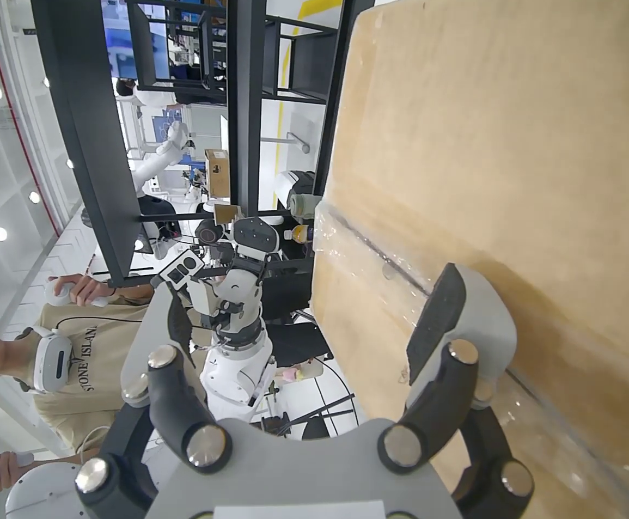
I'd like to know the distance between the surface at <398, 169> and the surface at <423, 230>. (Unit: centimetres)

3.5

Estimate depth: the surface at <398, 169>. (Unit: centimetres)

13.5

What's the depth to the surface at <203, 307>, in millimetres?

262

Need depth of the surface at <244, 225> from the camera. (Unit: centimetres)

32.5

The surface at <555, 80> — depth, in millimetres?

68

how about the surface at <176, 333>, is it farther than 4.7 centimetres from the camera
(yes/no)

yes

